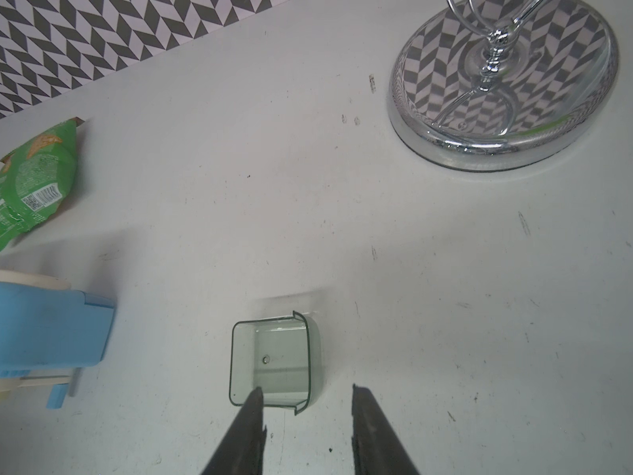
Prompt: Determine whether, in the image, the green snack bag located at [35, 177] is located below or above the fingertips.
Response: Above

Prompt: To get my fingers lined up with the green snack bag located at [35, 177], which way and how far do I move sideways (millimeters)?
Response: 301 mm left

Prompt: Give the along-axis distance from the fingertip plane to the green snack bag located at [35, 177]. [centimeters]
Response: About 24.4 cm

